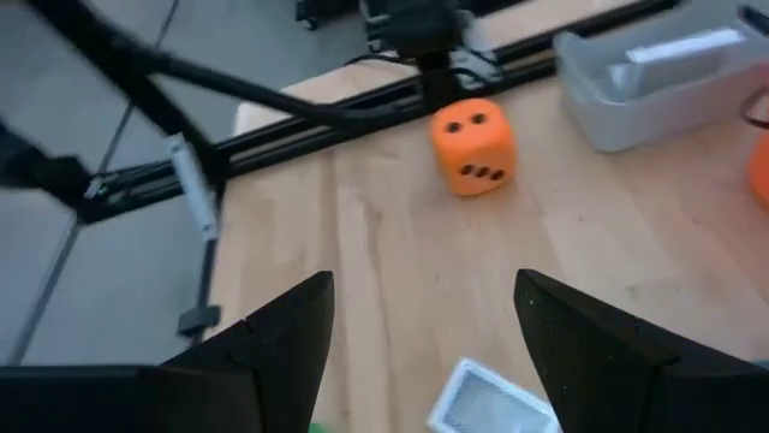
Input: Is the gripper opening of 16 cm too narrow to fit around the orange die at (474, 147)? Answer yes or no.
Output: No
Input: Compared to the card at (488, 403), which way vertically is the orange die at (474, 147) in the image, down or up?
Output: up
